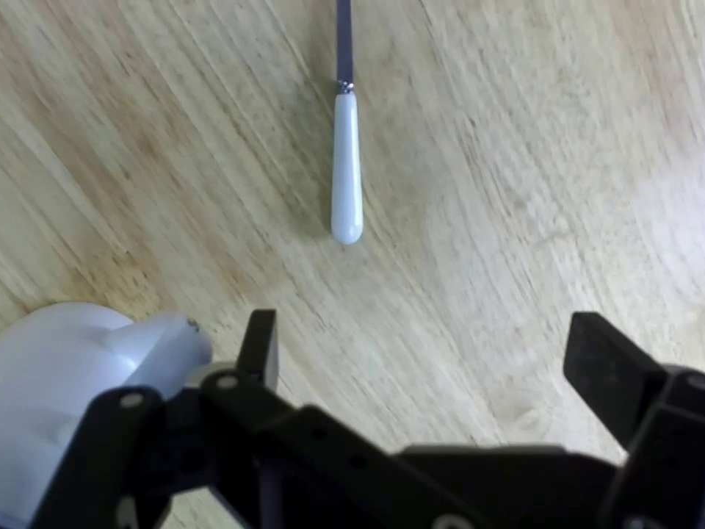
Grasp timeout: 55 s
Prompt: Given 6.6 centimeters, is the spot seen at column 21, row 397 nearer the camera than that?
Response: nope

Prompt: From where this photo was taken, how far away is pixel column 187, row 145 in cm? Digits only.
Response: 21.2

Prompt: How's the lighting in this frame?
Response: Bright, with soft shadows

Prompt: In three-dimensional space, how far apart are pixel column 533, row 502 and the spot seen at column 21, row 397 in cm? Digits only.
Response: 13.3

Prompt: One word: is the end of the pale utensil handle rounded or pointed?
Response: Rounded

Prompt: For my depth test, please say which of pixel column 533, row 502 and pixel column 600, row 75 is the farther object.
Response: pixel column 600, row 75

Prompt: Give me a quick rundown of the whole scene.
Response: The camera looks down on a light wood-grain surface with a pale-handled metal utensil at the top, its far end cut off by the frame. A smooth white object sits at the lower left, partly out of view. Black gripper parts fill the bottom of the image, with a jaw on each side.

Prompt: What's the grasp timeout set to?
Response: The grasp timeout is set to 55 s.

